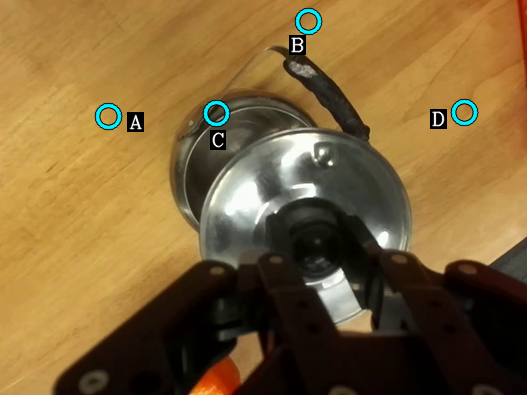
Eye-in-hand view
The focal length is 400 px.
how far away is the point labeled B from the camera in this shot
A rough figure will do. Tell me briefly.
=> Somewhere near 310 mm.
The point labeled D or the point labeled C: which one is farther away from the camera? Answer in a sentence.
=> The point labeled D, it's more distant.
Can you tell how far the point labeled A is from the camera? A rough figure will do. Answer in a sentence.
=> Its depth is about 299 mm.
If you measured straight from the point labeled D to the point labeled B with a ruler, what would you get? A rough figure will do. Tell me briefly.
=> Approximately 164 mm.
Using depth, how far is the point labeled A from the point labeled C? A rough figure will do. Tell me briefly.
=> About 104 mm apart.
